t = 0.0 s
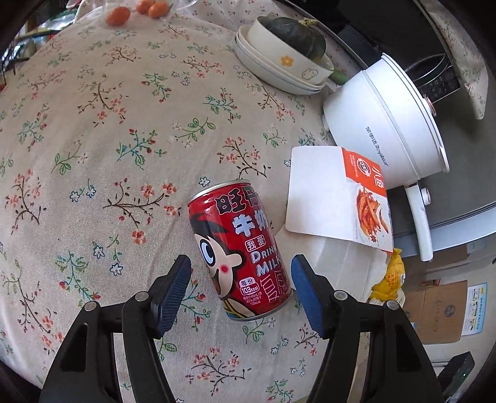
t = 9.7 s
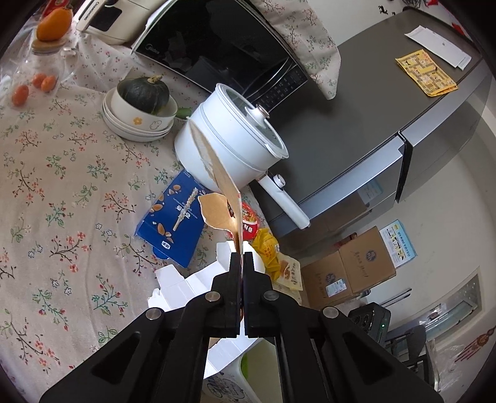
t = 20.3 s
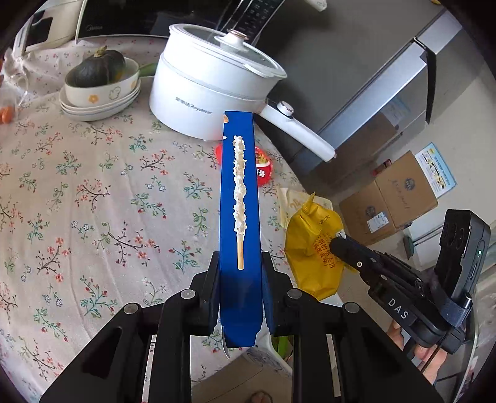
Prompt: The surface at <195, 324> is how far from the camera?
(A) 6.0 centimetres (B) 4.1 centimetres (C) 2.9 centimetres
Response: A

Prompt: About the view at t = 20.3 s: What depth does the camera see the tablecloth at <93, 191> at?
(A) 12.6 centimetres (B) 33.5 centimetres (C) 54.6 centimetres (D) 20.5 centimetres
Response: D

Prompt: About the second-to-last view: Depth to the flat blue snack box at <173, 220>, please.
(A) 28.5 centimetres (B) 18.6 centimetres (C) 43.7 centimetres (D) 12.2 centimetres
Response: A

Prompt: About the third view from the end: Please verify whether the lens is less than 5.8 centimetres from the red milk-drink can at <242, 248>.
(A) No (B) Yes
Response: A

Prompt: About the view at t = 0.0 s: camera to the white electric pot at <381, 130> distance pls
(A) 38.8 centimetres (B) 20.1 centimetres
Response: B

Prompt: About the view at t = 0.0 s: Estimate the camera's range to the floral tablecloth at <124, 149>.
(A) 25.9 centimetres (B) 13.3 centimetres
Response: B

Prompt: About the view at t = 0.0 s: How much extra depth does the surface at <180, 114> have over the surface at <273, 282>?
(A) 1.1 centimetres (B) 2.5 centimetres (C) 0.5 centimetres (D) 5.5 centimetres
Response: D

